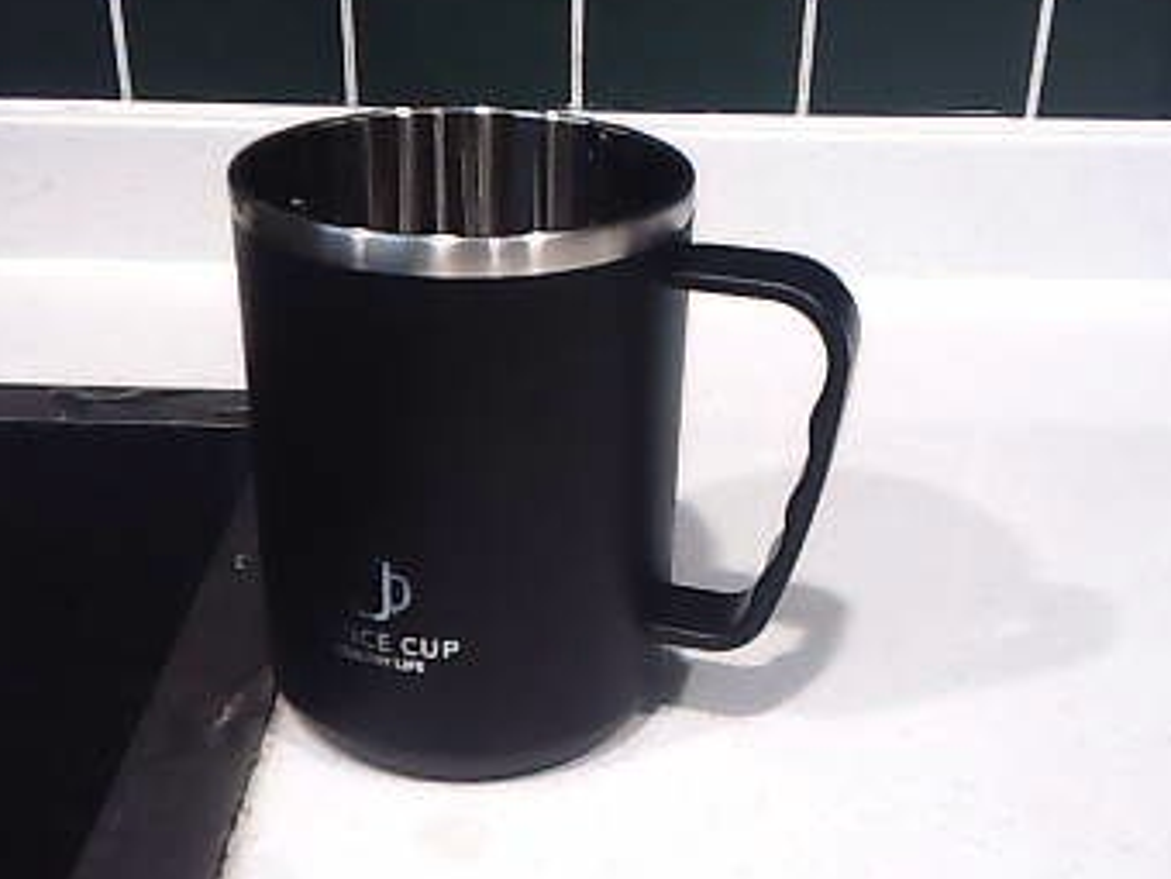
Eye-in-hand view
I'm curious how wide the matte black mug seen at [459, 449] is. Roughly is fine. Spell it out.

eleven centimetres

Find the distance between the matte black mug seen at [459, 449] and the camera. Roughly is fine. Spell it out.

twenty-six centimetres

